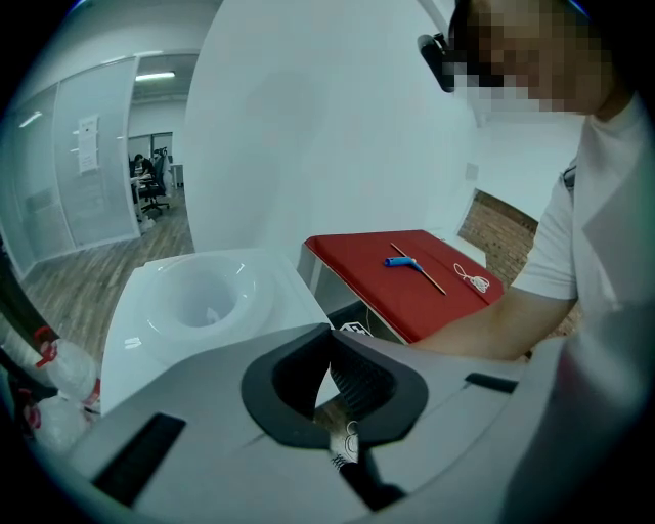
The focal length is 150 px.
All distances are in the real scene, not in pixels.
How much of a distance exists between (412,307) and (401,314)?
2.20 inches

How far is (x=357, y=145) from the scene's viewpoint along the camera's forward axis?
1.582 ft

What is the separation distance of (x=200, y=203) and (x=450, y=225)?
214.3 cm

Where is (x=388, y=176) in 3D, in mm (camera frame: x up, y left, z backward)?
(384, -282, -651)

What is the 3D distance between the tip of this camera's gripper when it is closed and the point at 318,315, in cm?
10.9

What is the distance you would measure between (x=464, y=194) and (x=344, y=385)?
83.97 inches

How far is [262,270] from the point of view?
23.7 centimetres

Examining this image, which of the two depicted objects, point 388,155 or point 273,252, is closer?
point 273,252

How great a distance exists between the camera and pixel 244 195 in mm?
380

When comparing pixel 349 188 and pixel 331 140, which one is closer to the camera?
pixel 331 140

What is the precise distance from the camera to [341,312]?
1.106 meters

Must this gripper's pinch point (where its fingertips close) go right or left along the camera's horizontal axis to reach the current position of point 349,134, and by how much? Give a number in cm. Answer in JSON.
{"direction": "right", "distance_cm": 6.4}

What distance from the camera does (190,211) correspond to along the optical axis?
31.2 centimetres

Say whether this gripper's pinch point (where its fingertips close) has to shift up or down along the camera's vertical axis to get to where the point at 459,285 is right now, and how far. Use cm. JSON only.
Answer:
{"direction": "down", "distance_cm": 6.2}

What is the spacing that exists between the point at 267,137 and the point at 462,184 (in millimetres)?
1896

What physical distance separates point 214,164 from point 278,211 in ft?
0.743

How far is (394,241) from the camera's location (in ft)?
2.537

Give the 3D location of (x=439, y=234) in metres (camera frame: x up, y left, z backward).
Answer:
(0.224, -1.063, -1.286)

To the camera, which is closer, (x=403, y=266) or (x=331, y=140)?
(x=331, y=140)

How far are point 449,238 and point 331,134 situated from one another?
1534mm

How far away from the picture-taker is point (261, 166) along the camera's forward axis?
1.191ft

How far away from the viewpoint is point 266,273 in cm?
23.6

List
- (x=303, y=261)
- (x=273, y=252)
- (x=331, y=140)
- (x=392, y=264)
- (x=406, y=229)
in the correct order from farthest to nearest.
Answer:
1. (x=406, y=229)
2. (x=303, y=261)
3. (x=392, y=264)
4. (x=331, y=140)
5. (x=273, y=252)

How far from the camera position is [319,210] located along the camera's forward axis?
552 millimetres

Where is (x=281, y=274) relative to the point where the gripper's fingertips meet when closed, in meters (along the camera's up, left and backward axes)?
(0.025, 0.087, -0.146)

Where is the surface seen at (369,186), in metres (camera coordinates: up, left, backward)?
(0.311, -0.181, -0.626)

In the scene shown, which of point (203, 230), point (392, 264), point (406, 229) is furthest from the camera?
point (406, 229)
